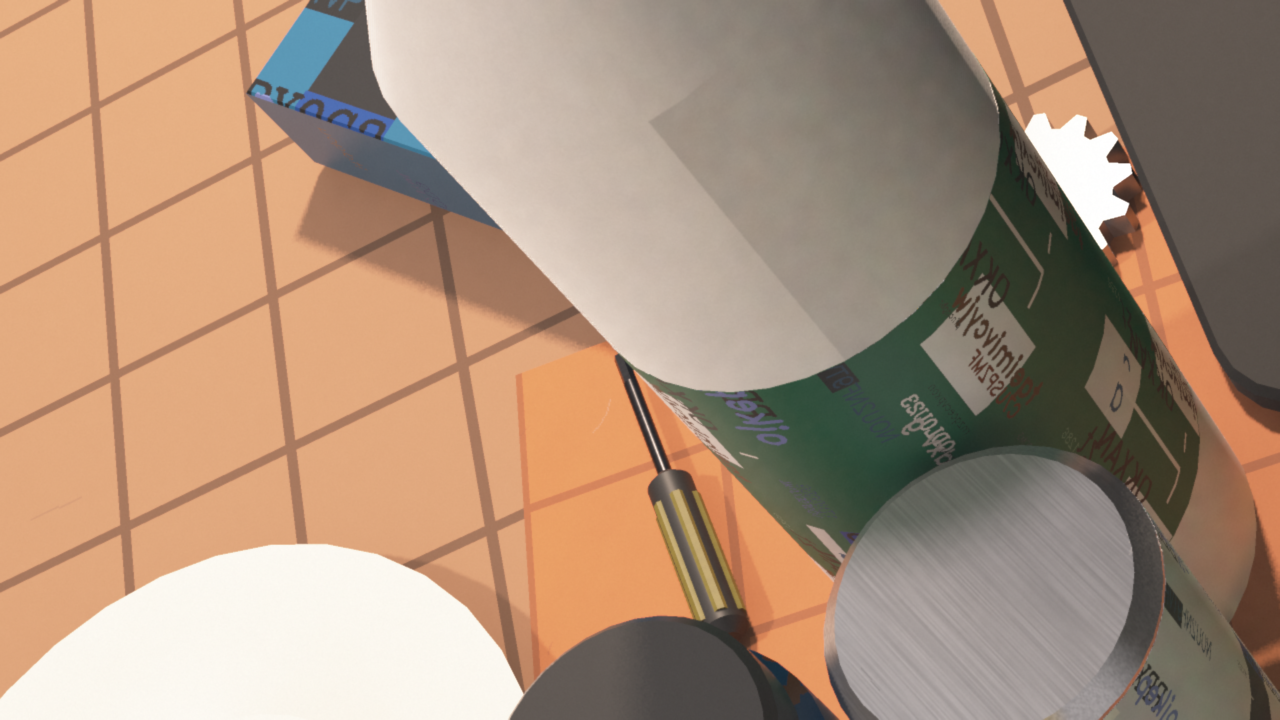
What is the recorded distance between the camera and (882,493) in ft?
1.803

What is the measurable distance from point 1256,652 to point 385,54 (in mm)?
254

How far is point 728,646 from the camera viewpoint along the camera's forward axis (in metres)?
0.520

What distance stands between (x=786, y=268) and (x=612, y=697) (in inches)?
3.56

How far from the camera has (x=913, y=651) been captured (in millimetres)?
515

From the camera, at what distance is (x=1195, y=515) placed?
1.982ft

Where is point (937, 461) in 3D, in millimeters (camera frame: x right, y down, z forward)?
(57, 19, 543)

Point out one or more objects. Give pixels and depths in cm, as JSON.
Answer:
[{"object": "screwdriver", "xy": [687, 528], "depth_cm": 69.6}]

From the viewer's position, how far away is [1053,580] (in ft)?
1.670

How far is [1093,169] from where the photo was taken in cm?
69.9

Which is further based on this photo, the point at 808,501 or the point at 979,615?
the point at 808,501

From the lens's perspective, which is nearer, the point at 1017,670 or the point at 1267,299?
the point at 1017,670

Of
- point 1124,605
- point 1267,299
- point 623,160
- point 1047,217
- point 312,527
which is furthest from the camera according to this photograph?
point 312,527

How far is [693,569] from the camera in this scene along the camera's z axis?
689 millimetres

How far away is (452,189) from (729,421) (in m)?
0.268

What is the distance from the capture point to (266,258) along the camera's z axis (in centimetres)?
84.2

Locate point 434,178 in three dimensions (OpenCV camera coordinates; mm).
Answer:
(-57, -50, 787)

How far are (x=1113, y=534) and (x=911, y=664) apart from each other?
0.142ft
